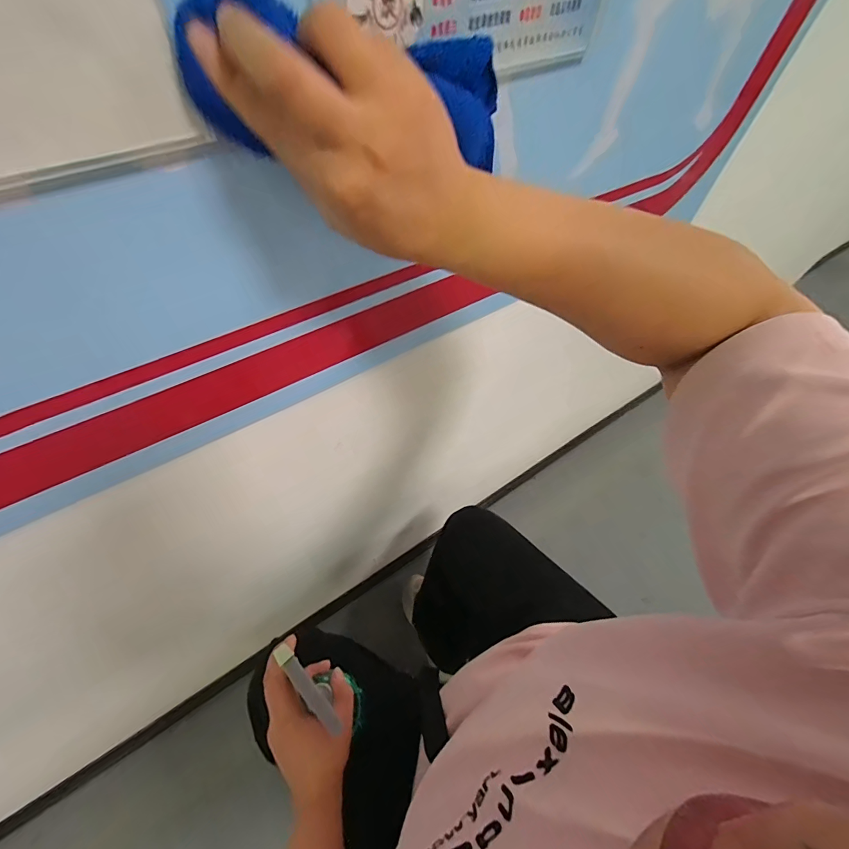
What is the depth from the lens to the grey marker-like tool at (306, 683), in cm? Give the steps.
Opposite edges: (281, 643), (341, 732)
Actual size parallel to the image plane ≈ 10.1 cm
Apparent size = √((341 - 281)² + (732 - 643)²) = 107 px
Focal length ≈ 390 px
Distance from the camera = focal length · actual size / apparent size = 390 · 10.1 / 107 = 36.8 cm
